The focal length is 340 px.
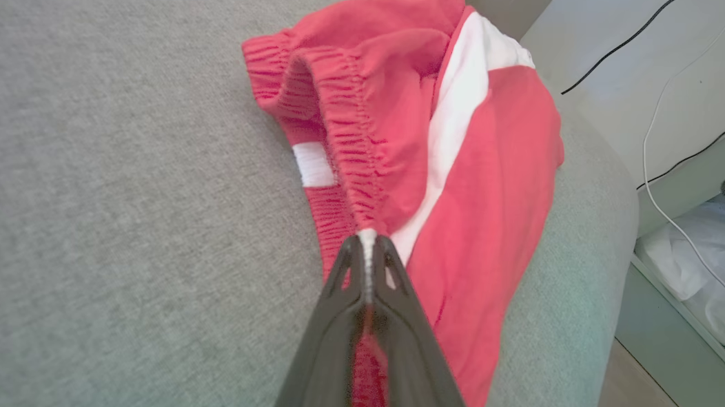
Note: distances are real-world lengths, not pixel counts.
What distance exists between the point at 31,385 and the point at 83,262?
0.03 m

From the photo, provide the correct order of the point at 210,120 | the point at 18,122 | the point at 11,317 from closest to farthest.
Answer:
the point at 11,317, the point at 18,122, the point at 210,120

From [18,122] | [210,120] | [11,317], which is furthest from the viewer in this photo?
[210,120]

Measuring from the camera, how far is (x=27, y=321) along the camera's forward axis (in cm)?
7.7

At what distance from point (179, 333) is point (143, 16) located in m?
0.14

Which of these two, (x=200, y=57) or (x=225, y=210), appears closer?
(x=225, y=210)

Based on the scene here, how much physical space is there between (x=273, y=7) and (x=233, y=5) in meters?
0.03

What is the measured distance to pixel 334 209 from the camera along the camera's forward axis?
0.14 m

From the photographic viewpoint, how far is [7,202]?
0.09 metres

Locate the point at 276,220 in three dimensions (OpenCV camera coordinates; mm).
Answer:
(-33, 7, 130)

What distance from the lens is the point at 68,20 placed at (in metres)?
0.13

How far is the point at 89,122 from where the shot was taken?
0.11 meters

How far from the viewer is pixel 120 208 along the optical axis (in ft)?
0.34

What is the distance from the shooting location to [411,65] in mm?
153

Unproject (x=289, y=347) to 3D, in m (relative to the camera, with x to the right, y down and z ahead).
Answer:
(-0.024, 0.048, 0.108)

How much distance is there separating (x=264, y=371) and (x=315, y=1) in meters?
0.26

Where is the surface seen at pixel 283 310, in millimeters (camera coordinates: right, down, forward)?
(-27, 37, 113)

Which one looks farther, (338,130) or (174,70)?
(174,70)

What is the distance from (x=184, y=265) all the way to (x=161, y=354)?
26 millimetres

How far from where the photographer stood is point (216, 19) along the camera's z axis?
0.18 metres

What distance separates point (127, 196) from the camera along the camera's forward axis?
0.346 feet

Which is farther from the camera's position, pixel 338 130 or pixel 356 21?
pixel 356 21

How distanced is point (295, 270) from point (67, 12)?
0.14 meters
